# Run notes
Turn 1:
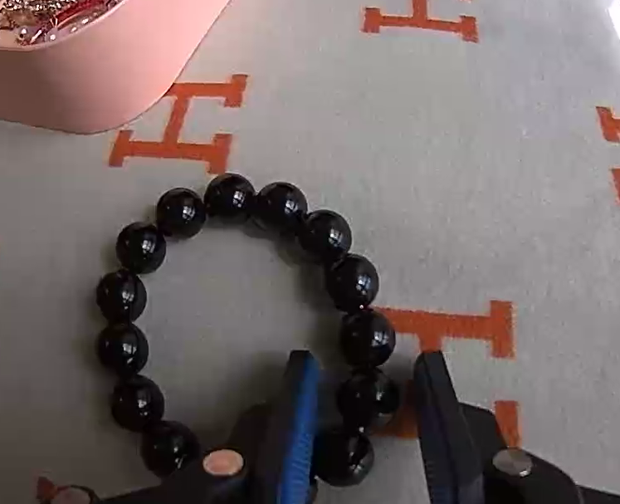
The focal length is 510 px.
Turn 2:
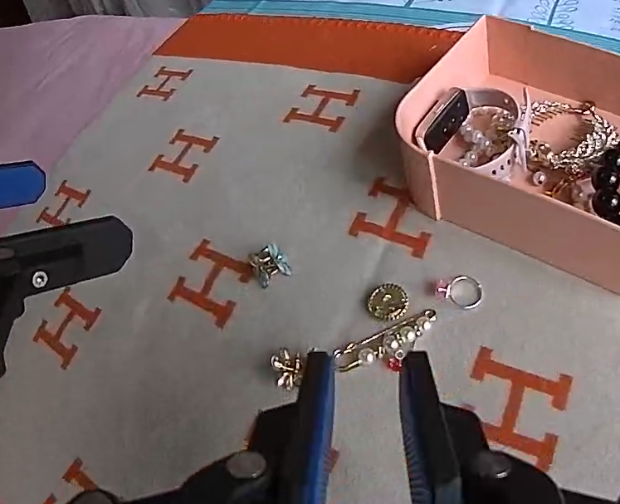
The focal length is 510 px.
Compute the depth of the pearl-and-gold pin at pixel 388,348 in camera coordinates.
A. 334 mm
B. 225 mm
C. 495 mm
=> B
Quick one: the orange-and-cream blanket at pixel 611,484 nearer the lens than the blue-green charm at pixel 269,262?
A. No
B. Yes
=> B
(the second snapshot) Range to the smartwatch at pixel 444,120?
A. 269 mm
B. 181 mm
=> A
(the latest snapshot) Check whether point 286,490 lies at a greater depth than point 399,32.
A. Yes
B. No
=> B
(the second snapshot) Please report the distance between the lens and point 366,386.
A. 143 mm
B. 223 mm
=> B
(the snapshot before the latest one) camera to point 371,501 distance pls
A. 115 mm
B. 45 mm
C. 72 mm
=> A
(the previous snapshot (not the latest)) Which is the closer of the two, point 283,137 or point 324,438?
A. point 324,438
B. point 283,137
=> A
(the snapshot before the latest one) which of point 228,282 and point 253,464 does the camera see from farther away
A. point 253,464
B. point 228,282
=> B
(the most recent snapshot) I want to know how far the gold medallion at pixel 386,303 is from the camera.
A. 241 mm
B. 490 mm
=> A
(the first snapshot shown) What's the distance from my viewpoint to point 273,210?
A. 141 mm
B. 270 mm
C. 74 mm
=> A
